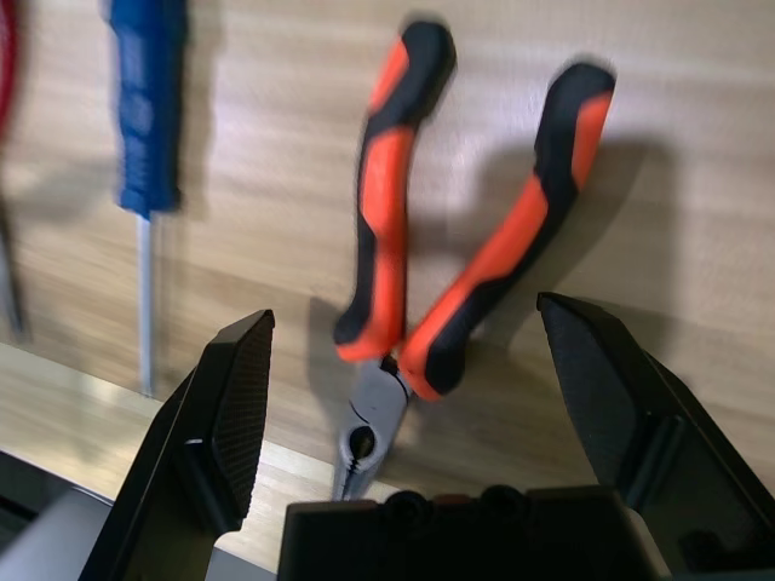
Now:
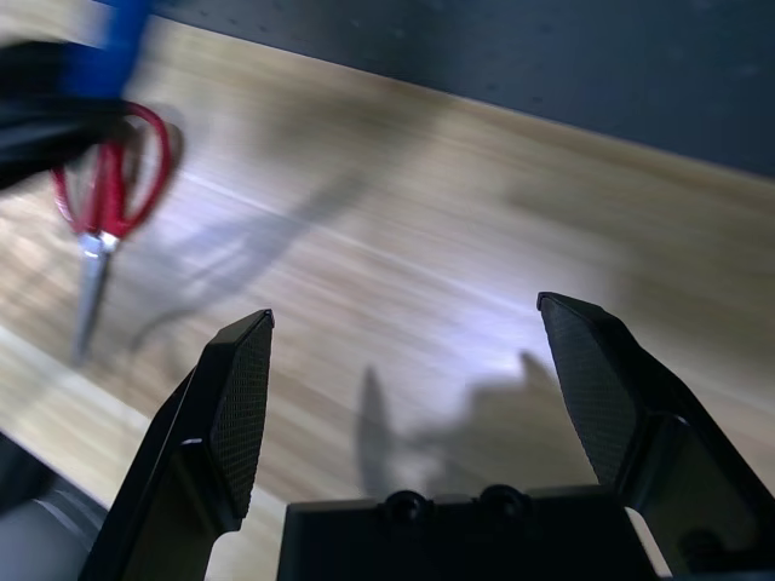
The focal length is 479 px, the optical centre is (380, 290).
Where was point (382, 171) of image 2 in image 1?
out of view
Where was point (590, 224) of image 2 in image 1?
out of view
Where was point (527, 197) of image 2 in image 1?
out of view
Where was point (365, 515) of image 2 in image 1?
on the gripper
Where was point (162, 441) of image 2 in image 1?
on the gripper
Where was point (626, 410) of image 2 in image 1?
on the gripper
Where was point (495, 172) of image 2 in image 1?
out of view
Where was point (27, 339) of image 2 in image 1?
out of view
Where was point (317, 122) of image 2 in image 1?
out of view
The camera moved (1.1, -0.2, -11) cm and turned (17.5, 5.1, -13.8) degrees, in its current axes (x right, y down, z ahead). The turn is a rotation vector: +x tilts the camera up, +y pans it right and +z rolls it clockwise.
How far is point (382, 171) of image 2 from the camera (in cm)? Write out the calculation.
Same point in image 1: out of view, so can't triangulate
Estimated depth ≈ 26.9 cm
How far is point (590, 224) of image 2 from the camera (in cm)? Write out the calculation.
Same point in image 1: out of view, so can't triangulate
Estimated depth ≈ 23.9 cm
